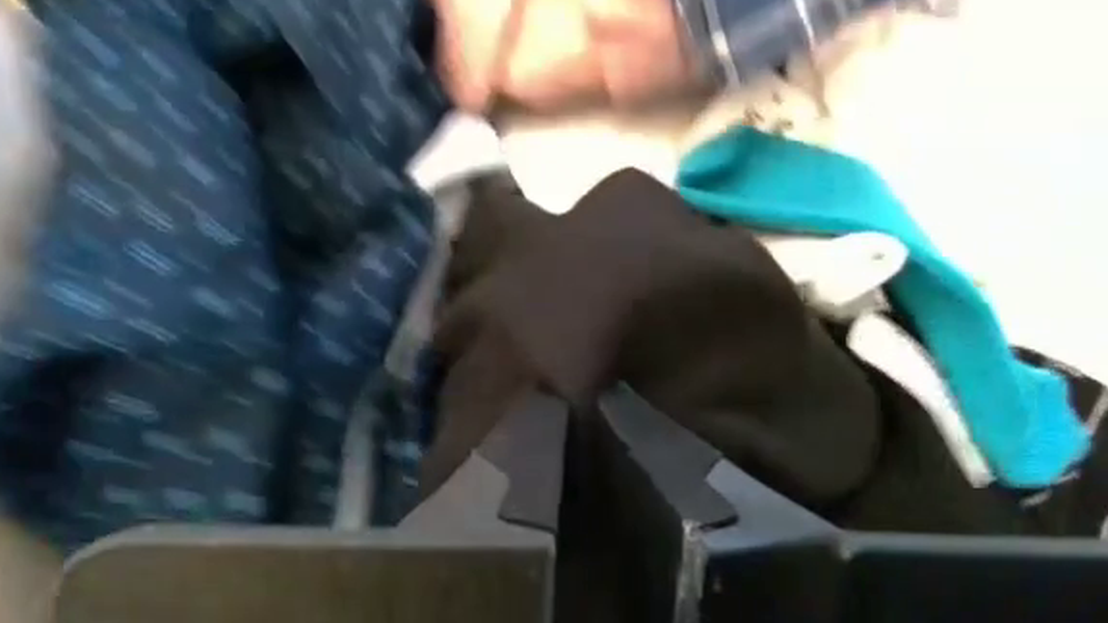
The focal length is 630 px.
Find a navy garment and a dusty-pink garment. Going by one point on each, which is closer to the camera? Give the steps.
Navy garment: pixel (176, 369), depth ≈ 13.6 cm
Dusty-pink garment: pixel (557, 16), depth ≈ 24.9 cm
Comparison: 13.6 < 24.9
Closer: navy garment
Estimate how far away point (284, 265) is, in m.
0.180
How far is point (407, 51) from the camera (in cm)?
21.8
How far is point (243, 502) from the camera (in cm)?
14.0
